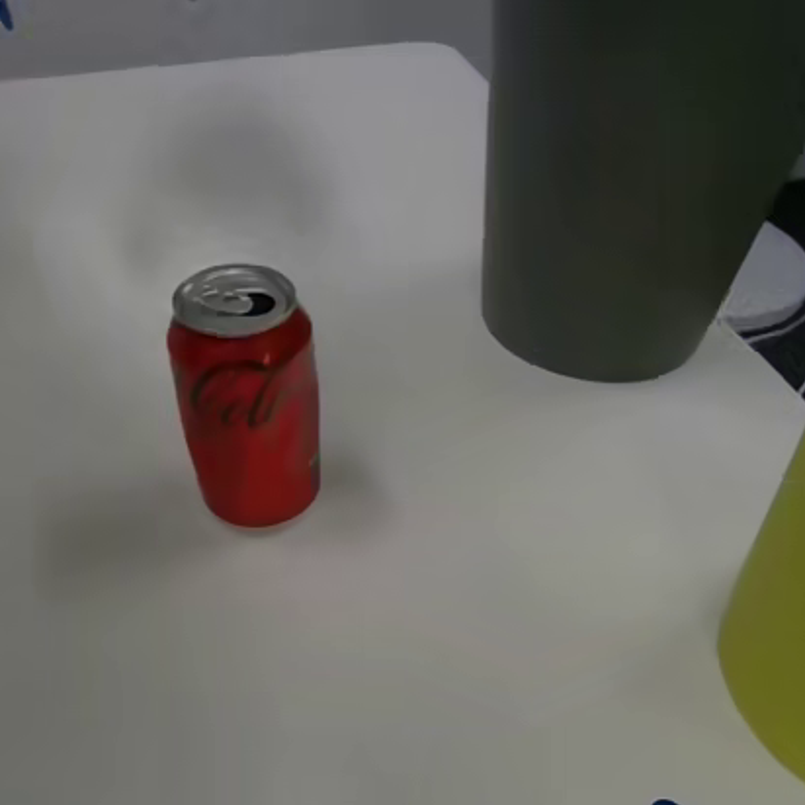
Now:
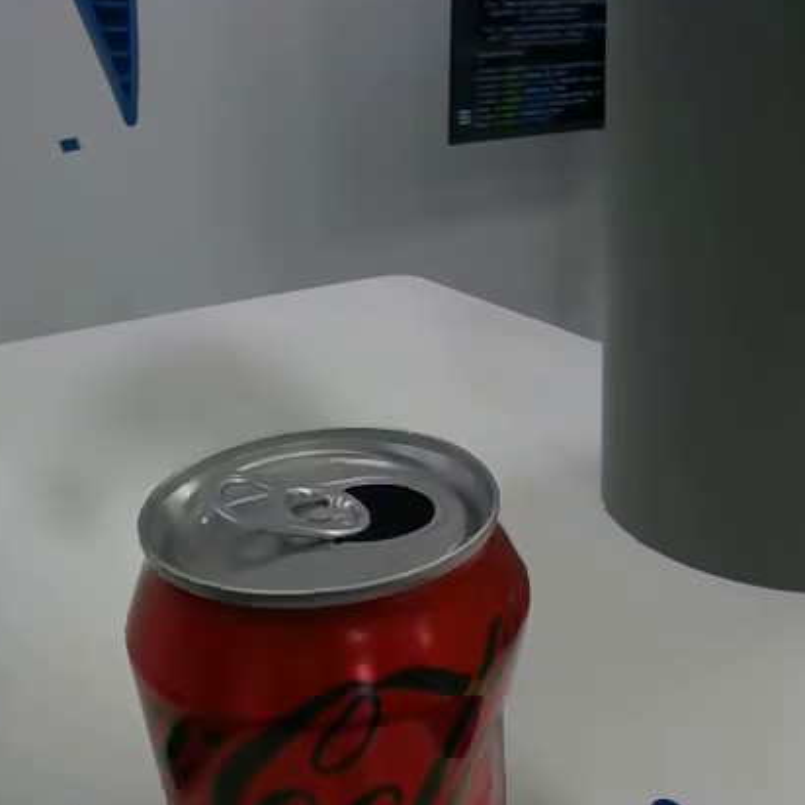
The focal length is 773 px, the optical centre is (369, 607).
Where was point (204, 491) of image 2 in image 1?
[194, 288]
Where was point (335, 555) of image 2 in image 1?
[236, 319]
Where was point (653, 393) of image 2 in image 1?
[501, 229]
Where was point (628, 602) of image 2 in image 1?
[466, 362]
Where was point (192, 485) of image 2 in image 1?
[191, 285]
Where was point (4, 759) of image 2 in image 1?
[103, 399]
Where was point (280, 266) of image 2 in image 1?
out of view
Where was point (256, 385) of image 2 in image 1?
[283, 154]
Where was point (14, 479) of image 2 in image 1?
[100, 220]
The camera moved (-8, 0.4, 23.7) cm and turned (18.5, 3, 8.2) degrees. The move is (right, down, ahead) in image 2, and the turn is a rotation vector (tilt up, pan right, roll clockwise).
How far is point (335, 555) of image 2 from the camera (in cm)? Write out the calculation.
Same point in image 1: (236, 319)
Lens distortion: small
Corrected for the turn = (236, 319) rotated by (-18.5, -3, -8.2) degrees = (182, 602)
Disparity in x = 182 - 335 = -153 px
Pixels from centre = 182 - 369 = -187 px
Depth = (focal length * move right - pixels from centre * move ahead) / disparity = (773 * (-8) - (-187) * 23.7) / (-153) = (-6184 - (-4431.9)) / (-153) = -1752.1 / (-153) = 11.5 cm
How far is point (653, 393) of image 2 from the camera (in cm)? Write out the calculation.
Same point in image 1: (501, 229)
Lens distortion: small
Corrected for the turn = (501, 229) rotated by (-18.5, -3, -8.2) degrees = (416, 495)
Disparity in x = 416 - 653 = -237 px
Pixels from centre = 416 - 369 = 47 px
Depth = (focal length * move right - pixels from centre * move ahead) / disparity = (773 * (-8) - 47 * 23.7) / (-237) = (-6184 - 1113.9) / (-237) = -7297.9 / (-237) = 30.8 cm
